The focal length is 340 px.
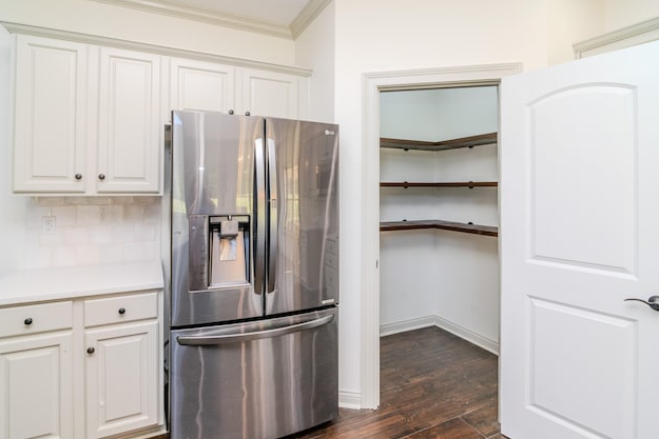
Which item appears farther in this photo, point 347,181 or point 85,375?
point 347,181

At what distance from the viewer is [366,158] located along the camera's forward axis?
223 cm

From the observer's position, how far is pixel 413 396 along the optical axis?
2.40m

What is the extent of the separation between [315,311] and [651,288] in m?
1.59

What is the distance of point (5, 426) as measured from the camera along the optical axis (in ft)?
5.22

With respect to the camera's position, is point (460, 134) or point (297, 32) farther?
point (460, 134)

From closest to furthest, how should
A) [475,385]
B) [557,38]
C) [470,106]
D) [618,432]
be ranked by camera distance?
1. [618,432]
2. [557,38]
3. [475,385]
4. [470,106]

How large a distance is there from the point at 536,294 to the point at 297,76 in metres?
2.12

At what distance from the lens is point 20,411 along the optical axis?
1614 millimetres

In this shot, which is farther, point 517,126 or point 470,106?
point 470,106

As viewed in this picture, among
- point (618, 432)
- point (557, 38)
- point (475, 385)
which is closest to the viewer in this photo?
point (618, 432)

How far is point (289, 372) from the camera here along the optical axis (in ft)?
6.21

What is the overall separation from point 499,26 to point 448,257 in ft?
7.04

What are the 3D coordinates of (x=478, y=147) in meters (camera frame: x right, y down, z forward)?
(1.42, -0.68, 3.23)

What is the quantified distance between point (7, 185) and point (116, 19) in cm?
129

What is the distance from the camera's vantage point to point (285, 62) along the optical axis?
2875 millimetres

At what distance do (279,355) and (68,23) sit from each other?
8.18 ft

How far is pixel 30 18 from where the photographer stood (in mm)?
2101

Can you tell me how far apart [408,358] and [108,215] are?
263 centimetres

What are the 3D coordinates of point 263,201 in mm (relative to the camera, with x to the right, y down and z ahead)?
(-354, -95, 1796)

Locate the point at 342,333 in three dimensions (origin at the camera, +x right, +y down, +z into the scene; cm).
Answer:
(9, 77, 227)

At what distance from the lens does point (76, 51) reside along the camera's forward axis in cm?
191

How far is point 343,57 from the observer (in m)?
2.26
